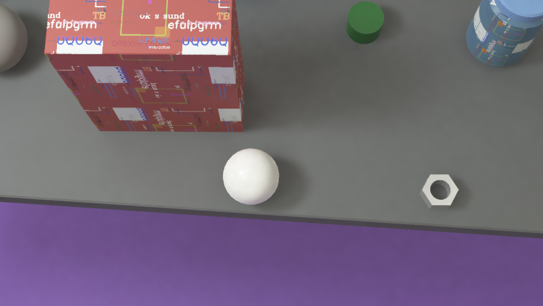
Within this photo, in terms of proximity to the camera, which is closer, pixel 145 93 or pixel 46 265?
pixel 145 93

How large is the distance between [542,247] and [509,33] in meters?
0.834

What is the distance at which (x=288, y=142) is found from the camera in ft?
2.762

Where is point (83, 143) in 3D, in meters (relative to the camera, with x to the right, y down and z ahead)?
(-0.200, -0.010, 0.845)

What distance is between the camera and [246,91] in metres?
0.859

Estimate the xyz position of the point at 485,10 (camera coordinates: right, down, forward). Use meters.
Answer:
(0.212, -0.141, 0.786)

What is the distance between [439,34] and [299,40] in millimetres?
155

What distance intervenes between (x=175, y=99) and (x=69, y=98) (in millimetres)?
167

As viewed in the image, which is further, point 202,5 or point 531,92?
point 531,92

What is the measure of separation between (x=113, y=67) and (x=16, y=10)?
0.274 meters

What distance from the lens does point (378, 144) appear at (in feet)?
2.755

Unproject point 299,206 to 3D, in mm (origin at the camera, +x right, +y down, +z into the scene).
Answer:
(29, 55, 822)

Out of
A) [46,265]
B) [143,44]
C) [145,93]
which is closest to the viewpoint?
[143,44]

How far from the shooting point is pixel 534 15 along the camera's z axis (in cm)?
74.7

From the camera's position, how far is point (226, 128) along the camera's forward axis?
833mm

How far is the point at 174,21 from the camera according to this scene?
0.659m

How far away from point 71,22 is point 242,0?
274 millimetres

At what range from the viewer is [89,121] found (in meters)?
0.852

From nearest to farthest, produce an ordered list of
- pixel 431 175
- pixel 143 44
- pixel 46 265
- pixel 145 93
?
pixel 143 44 → pixel 145 93 → pixel 431 175 → pixel 46 265

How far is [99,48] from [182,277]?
0.906 meters

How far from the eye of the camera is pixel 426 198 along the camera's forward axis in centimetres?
80.7

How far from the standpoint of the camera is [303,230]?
1522mm
